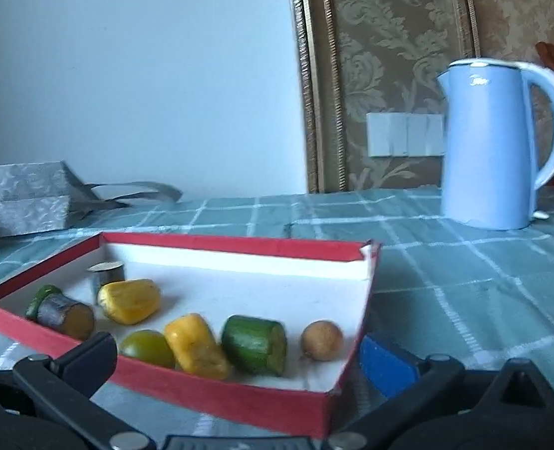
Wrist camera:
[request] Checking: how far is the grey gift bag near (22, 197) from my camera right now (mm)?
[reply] 528 mm
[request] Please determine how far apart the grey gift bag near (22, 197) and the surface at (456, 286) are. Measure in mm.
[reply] 645 mm
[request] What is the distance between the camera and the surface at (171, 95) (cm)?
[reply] 75.4 cm
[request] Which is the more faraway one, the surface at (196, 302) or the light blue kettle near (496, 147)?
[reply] the light blue kettle near (496, 147)
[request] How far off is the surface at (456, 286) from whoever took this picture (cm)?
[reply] 31.5 cm
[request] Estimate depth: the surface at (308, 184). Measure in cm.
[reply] 75.0 cm
